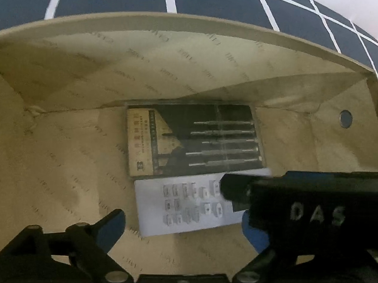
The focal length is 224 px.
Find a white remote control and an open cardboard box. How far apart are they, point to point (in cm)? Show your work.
White remote control: pixel (186, 207), depth ≈ 16.7 cm
Open cardboard box: pixel (57, 152), depth ≈ 17.3 cm
Offset across the image ≈ 11.9 cm
Depth offset = 17.3 − 16.7 = 0.6 cm
Distance = √(offset across the image² + depth offset²) = √(11.9² + 0.6²) = 11.9 cm
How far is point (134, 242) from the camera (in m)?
0.173
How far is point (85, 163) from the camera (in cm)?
17.7
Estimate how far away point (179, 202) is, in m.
0.167
